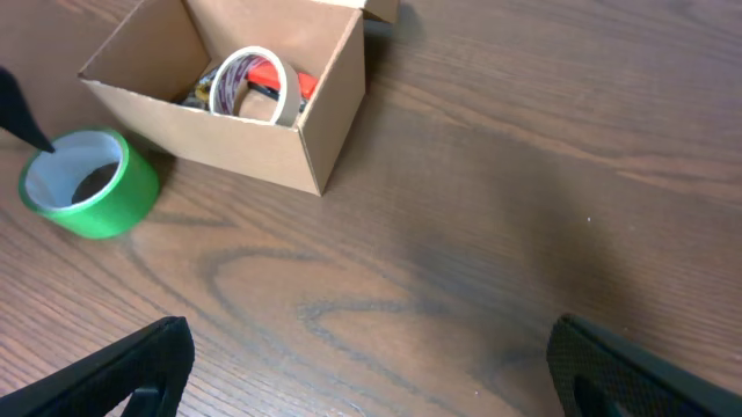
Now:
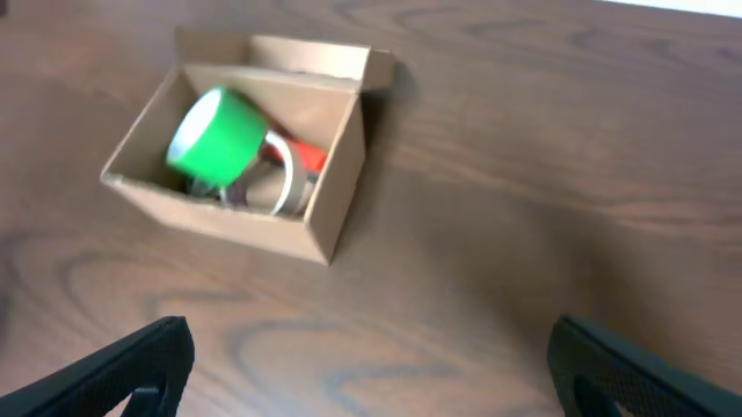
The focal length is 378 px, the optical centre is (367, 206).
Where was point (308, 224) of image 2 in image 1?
[301, 135]
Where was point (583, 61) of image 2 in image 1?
[599, 16]
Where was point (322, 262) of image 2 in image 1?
[314, 192]
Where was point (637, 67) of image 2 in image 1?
[654, 25]
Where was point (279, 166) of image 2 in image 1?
[273, 96]
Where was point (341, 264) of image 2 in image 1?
[333, 197]
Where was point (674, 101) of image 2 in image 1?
[690, 60]
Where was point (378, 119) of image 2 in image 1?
[380, 58]
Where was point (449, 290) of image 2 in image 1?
[442, 229]
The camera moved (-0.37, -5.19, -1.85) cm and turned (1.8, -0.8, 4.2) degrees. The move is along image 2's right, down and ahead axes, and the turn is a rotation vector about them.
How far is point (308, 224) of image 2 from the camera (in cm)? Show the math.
In image 1: (301, 135)
Lens distortion: small
Corrected for the turn = (301, 135) rotated by (-1.8, 0.8, -4.2) degrees = (302, 152)
Parallax in y = 152 − 224 = -72 px
Pixels from centre = 152 − 206 = -54 px
Depth = (focal length × move down − pixels from centre × move ahead) ÷ parallax = (378 × (-5.19) − (-54) × (-1.85)) ÷ (-72) = (-1961.82 − 99.9) ÷ (-72) = -2061.72 ÷ (-72) = 28.6 cm
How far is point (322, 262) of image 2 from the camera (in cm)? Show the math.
In image 1: (314, 192)
Lens distortion: small
Corrected for the turn = (314, 192) rotated by (-1.8, 0.8, -4.2) degrees = (319, 208)
Parallax in y = 208 − 262 = -54 px
Pixels from centre = 208 − 206 = 2 px
Depth = (focal length × move down − pixels from centre × move ahead) ÷ parallax = (378 × (-5.19) − 2 × (-1.85)) ÷ (-54) = (-1961.82 − (-3.7)) ÷ (-54) = -1958.12 ÷ (-54) = 36.3 cm
